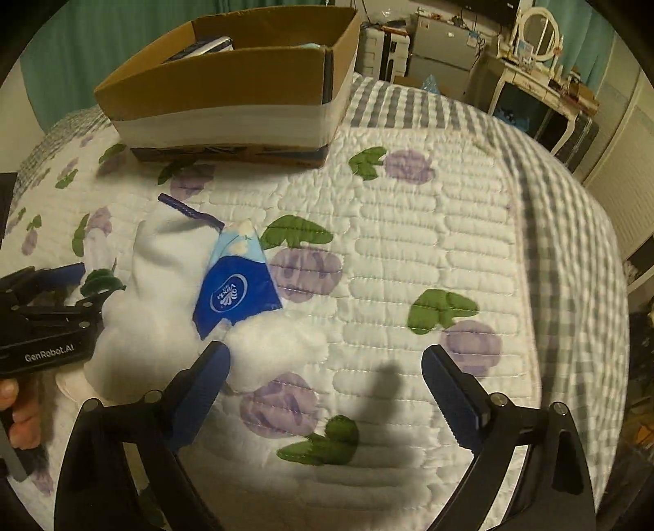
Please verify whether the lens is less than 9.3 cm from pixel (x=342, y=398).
No
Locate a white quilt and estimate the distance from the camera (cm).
(x=408, y=244), 16.5 cm
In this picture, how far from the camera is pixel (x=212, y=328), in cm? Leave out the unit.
12.5
